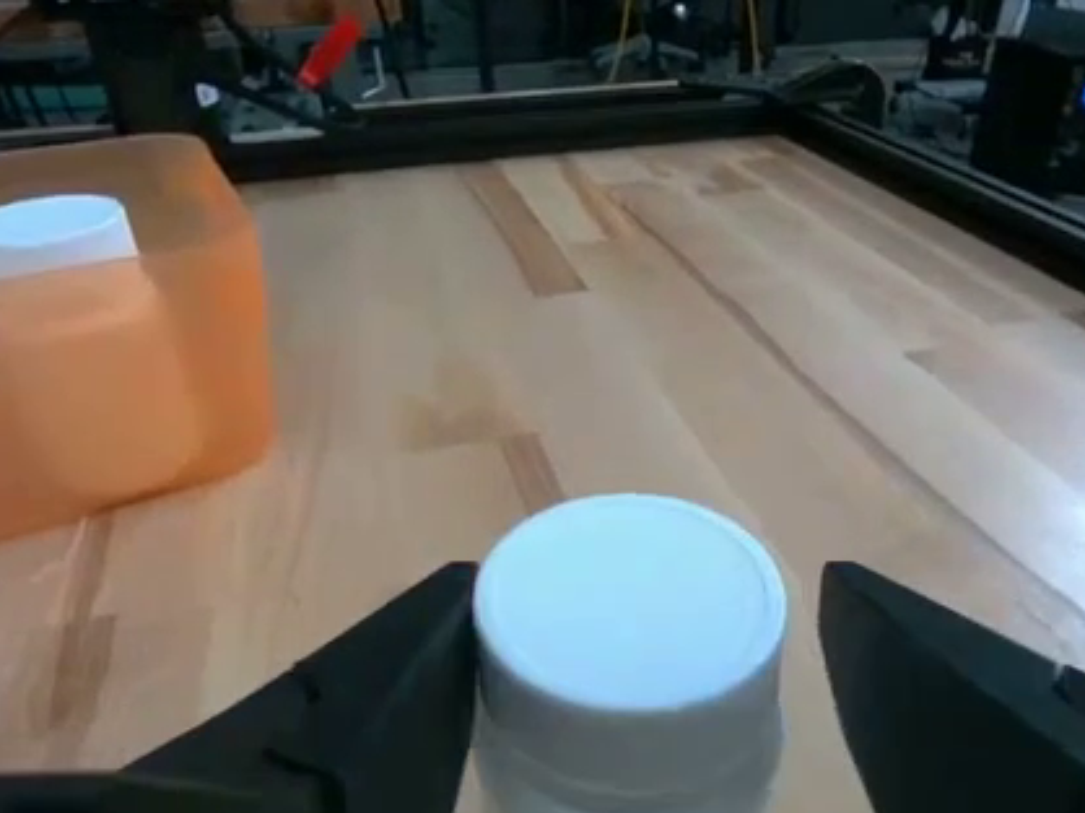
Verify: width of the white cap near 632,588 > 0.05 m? nope
